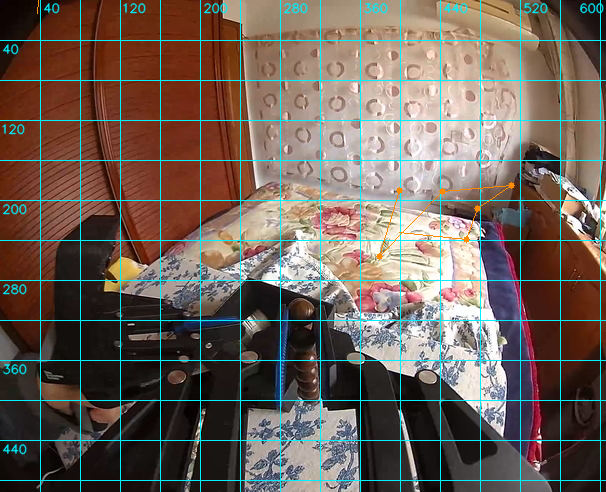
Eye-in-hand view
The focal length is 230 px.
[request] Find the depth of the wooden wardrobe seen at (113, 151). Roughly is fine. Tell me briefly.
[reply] 0.6 meters, roughly.
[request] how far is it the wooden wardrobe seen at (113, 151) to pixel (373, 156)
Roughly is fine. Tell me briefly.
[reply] That's roughly 1.8 meters.
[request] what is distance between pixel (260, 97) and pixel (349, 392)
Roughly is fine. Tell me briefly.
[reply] ~2.4 meters
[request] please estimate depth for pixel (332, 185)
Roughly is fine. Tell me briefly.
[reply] Roughly 2.1 meters from the viewpoint.
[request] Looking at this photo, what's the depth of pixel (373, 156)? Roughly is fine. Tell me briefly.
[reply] 1.8 meters, roughly.
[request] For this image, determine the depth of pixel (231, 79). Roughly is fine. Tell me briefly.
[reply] It's roughly 1.6 meters from the lens.
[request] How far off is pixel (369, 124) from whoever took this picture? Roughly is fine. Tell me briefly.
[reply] Depth: 1.6 meters.
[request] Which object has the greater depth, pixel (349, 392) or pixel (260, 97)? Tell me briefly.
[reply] Farther: pixel (260, 97)
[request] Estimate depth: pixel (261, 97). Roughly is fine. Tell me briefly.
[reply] Roughly 1.8 meters.
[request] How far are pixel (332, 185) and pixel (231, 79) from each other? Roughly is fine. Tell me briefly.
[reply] Around 1.4 meters, point to point.
